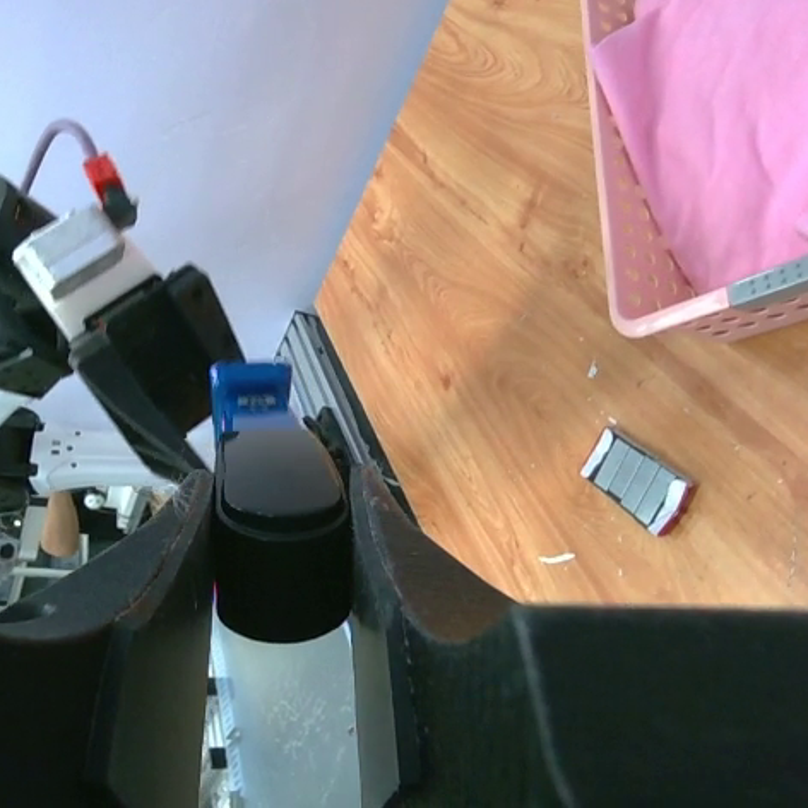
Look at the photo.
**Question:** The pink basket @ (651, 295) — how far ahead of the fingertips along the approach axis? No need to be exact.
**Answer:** 20 cm.

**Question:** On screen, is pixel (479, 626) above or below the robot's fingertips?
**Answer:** Below.

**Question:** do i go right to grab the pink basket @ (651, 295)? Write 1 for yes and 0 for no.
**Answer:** 1

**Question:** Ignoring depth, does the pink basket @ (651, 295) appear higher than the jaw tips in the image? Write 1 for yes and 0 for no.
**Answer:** 1.

